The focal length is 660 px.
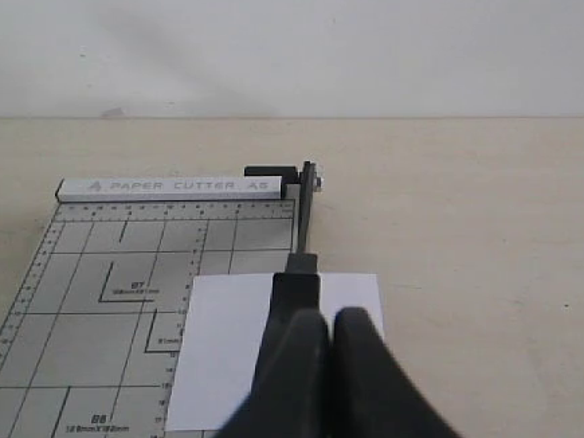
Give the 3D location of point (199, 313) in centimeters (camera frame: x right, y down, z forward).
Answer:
(-5.6, 5.7, 41.3)

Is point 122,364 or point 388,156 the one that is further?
point 388,156

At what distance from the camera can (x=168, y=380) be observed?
0.380 metres

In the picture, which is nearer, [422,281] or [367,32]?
[422,281]

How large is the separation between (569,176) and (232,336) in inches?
12.48

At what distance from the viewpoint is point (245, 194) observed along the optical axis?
0.483m

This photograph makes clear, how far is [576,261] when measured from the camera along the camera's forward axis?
0.470 meters

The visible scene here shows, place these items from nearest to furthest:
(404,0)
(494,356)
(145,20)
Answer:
(494,356), (404,0), (145,20)

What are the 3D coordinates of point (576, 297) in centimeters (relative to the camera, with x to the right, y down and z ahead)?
(19.4, 5.3, 44.5)

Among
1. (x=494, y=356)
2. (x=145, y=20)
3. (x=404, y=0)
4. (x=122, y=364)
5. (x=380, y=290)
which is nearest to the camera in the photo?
(x=122, y=364)

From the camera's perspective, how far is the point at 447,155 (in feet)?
1.868

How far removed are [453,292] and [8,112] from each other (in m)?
0.456

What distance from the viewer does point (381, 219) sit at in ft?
1.692

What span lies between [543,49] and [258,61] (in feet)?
0.814

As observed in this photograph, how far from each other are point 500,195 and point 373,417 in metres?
0.474

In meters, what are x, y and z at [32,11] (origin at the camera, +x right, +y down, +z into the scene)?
(-0.219, -0.177, 0.571)

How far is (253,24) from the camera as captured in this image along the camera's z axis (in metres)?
0.561

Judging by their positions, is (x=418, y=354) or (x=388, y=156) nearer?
(x=418, y=354)

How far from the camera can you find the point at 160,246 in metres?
0.459

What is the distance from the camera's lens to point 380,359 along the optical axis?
0.097 metres

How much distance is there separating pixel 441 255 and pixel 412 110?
18.1cm

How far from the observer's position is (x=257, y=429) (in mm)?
80

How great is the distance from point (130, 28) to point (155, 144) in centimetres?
10.3
